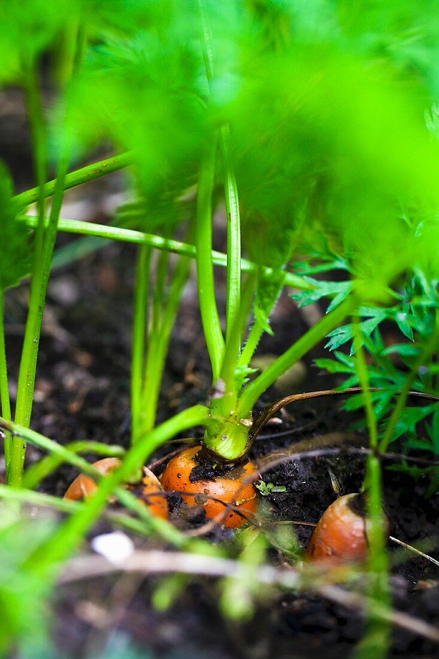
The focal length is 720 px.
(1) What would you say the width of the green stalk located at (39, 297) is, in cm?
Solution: About 0.5 cm
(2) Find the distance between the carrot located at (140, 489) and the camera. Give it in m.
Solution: About 0.280 m
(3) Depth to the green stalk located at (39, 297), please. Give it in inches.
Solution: About 11.2 in
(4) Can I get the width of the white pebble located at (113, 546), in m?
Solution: About 0.014 m
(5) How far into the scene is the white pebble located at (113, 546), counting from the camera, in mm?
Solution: About 237 mm
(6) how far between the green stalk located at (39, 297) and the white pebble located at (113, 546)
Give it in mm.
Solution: About 103 mm
